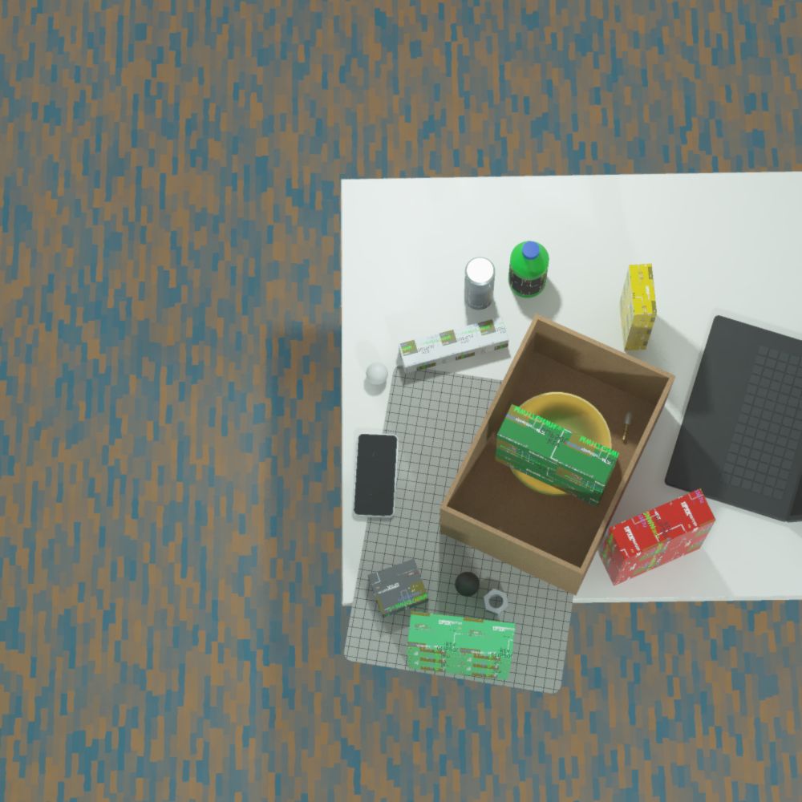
need distance the nut near (500, 595) to the box near (459, 645)
In feet, please.
0.8
i need the depth for the spot at (332, 491)
In feet, please.
13.7
how much further is the spot at (111, 393) than the spot at (648, 374) from the cam
In feet, please.
2.9
I want to know how far the spot at (718, 363) is from the camera. In feet, please.
11.5
Is the nut near (500, 595) nearer the camera than the spot at (633, 695), or is it the reverse?
nut near (500, 595)
Find the real distance, not the image one, between the spot at (730, 593) and the spot at (332, 491). In feet, please.
3.5
Which is closer to where the photo was taken from, the spot at (730, 593) or the spot at (597, 48)?
spot at (730, 593)
Estimate depth: the box near (459, 645). In feet, please.
10.4
